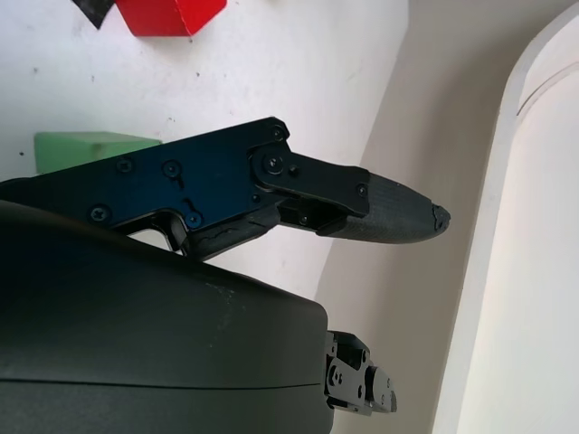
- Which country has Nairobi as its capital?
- Kenya
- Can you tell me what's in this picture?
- A black robotic gripper with jointed fingers reaches over a white surface where a few colored blocks lie, with a pale raised edge on the right.
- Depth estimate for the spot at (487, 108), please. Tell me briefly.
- From the lens, the spot at (487, 108) is about 85.1 centimetres away.
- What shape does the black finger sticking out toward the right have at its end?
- It narrows to a rounded, tapered tip.
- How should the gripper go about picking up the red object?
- Close the fingers gently on two opposite sides of it and lift it straight up.
